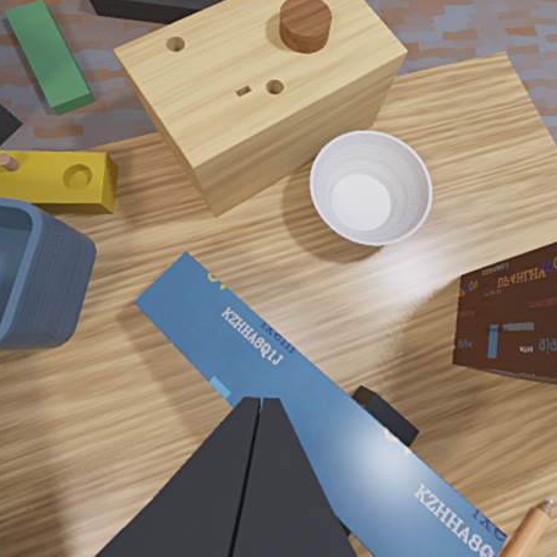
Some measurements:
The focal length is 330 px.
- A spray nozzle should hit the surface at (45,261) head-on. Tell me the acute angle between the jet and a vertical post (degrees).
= 90
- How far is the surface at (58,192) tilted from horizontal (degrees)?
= 0
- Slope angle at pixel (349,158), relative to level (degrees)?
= 55
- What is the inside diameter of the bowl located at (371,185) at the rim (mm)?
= 83
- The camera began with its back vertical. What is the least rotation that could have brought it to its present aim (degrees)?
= 79
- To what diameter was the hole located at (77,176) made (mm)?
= 19
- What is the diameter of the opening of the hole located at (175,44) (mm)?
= 11
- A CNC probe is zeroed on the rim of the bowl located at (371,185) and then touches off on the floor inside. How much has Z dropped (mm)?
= 28
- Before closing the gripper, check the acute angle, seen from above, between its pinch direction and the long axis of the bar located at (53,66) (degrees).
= 58
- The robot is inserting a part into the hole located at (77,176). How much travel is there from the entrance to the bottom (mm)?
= 8
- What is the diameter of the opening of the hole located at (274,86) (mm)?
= 11
